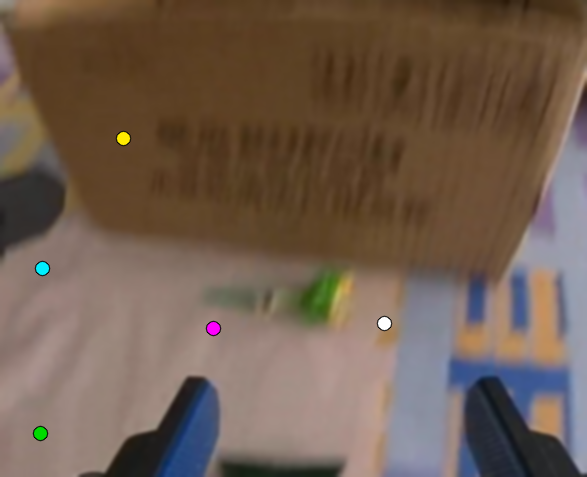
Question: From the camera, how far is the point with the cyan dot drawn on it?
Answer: 28.8cm

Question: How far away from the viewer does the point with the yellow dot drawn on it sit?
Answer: 22.1cm

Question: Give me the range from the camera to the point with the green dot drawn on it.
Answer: 22.4cm

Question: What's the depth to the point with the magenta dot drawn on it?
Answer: 25.5cm

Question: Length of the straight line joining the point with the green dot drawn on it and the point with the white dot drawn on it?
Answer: 18.4cm

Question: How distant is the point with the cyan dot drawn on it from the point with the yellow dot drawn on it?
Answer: 11.9cm

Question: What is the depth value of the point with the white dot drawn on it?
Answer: 24.7cm

